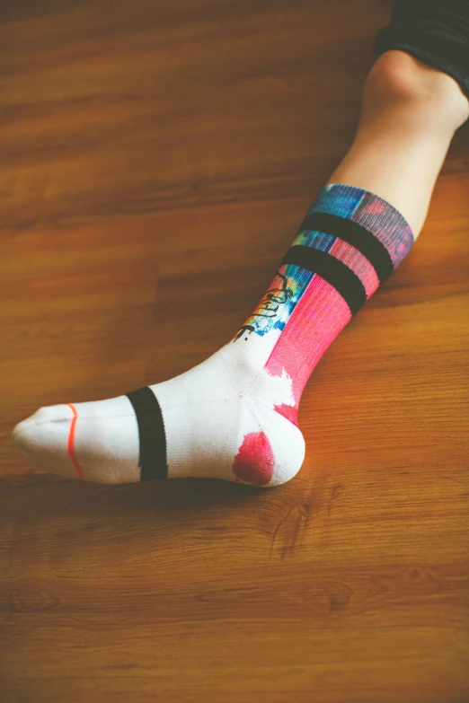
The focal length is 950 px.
Input: Give the 3D distance separating the sock at x=243, y=373 and the spot at pixel x=333, y=278.
Output: 11.2 centimeters
Input: From this vantage point, how far off is the sock at x=243, y=373?
Output: 78.2 centimeters
Input: How far does the spot at pixel x=333, y=278 lie from the point of view of this shot?
Output: 80.2 centimeters
Input: Next, the distance between the spot at pixel x=257, y=457 and the spot at pixel x=341, y=227.
Output: 20.7 centimeters
Input: What is the depth value of the spot at pixel x=257, y=457?
Output: 77.2 centimeters
